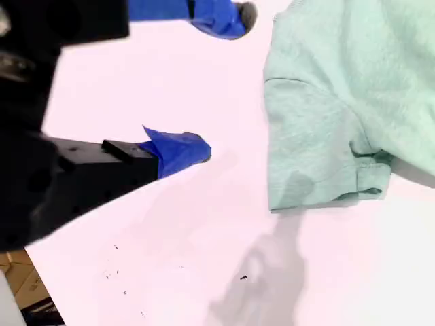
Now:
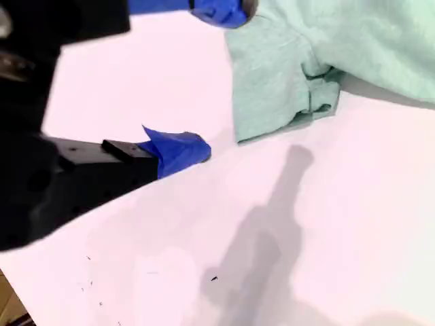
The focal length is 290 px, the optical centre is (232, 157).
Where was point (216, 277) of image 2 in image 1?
[245, 276]
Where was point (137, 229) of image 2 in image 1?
[165, 222]
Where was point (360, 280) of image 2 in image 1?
[405, 291]
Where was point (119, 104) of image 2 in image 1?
[156, 99]
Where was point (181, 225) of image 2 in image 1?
[211, 221]
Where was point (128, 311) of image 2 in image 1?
[149, 302]
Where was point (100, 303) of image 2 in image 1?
[125, 292]
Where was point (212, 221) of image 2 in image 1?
[244, 219]
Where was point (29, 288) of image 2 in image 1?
[51, 272]
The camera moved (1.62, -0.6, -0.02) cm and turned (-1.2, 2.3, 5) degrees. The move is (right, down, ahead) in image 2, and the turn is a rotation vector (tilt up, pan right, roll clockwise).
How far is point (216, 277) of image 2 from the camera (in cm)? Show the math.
In image 1: (245, 276)
Lens distortion: too large to triangulate
Depth by eye ≈ 17.0 cm
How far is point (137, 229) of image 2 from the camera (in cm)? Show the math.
In image 1: (165, 222)
Lens distortion: too large to triangulate
Depth by eye ≈ 22.1 cm
